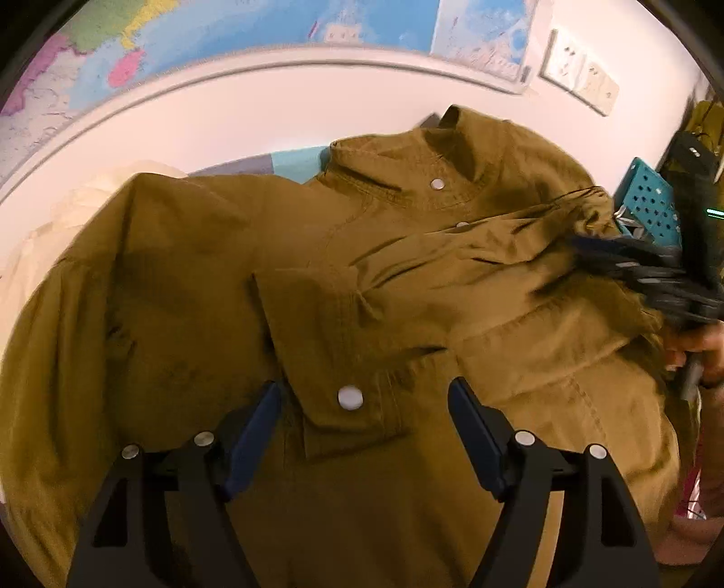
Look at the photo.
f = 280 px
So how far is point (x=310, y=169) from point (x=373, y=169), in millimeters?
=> 63 mm
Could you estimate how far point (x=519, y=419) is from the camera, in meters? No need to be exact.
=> 0.13 m
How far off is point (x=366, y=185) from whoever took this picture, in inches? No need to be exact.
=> 9 in
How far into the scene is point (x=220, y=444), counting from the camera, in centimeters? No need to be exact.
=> 7 cm
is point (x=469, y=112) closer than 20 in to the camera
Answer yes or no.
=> Yes
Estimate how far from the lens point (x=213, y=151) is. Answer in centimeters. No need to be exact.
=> 20 cm
